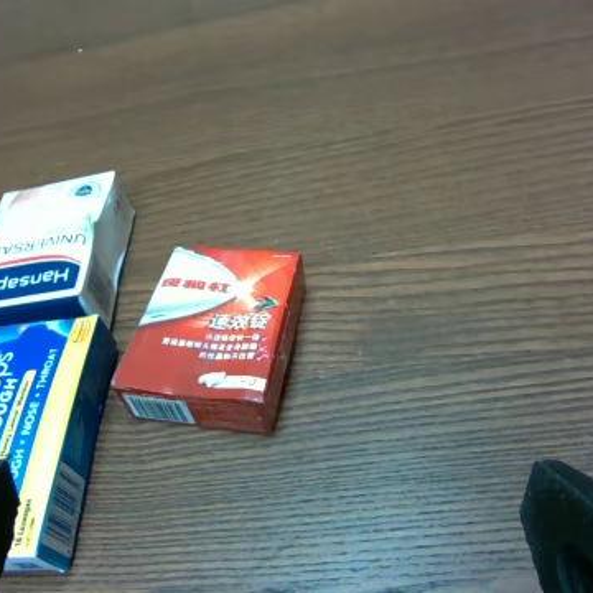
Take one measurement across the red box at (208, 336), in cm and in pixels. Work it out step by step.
Physical size ≈ 9.1 cm
Endpoints: (196, 424), (222, 248)
Size in the image = √((222 − 196)² + (424 − 248)²) = 178 px
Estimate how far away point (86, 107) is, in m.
0.483
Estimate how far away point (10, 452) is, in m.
0.224
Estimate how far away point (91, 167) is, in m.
0.415
